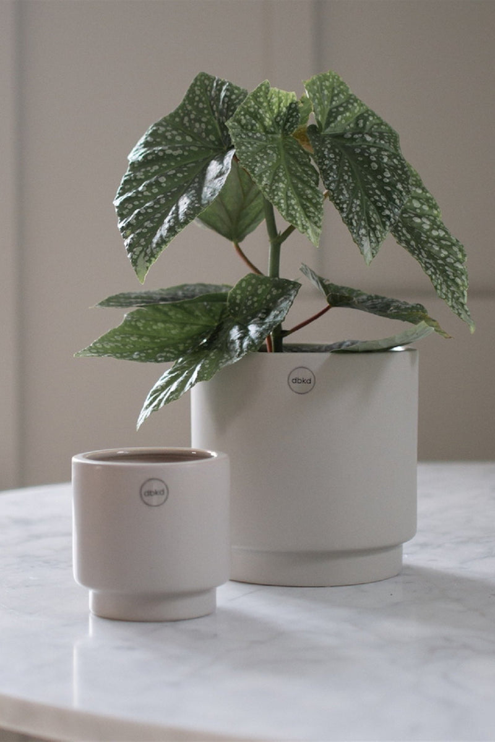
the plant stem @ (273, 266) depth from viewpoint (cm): 96
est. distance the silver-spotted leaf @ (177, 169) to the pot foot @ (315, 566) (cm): 29
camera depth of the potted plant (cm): 90
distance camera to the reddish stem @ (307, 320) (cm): 98
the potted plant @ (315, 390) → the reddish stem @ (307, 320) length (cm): 9
